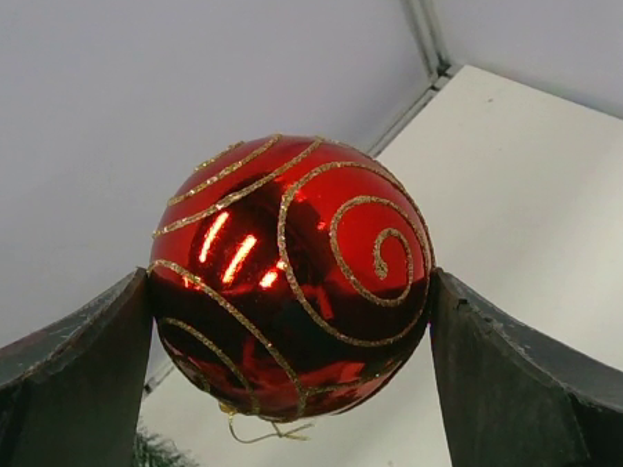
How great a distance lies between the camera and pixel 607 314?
0.55 meters

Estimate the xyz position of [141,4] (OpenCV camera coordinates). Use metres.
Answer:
(-0.173, -0.232, 0.537)

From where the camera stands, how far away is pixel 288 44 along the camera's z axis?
0.67 metres

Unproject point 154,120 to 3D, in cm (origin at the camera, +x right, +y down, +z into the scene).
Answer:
(-17.9, -12.8, 60.9)

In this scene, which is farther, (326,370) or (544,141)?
(544,141)

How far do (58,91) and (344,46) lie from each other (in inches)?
14.74

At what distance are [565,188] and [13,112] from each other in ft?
1.98

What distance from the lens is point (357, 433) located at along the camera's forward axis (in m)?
0.59

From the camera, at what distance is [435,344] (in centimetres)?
13.9

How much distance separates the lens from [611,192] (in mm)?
607

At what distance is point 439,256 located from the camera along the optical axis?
65.5 cm

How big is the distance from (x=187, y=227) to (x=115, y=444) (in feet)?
0.16

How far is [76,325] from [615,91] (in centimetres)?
69.2

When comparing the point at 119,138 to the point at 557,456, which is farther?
the point at 119,138

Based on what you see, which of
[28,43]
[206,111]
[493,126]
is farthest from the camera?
[493,126]

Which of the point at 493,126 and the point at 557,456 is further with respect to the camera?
the point at 493,126

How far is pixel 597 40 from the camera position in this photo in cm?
59.0

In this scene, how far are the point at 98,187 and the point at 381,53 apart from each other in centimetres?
43.5

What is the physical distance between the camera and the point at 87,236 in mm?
631

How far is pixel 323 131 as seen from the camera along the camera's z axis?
2.565 feet

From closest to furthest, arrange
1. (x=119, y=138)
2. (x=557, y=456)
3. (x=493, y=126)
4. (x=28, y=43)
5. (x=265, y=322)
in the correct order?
1. (x=557, y=456)
2. (x=265, y=322)
3. (x=28, y=43)
4. (x=119, y=138)
5. (x=493, y=126)

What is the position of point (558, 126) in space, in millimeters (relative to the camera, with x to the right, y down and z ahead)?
(313, -136, 678)
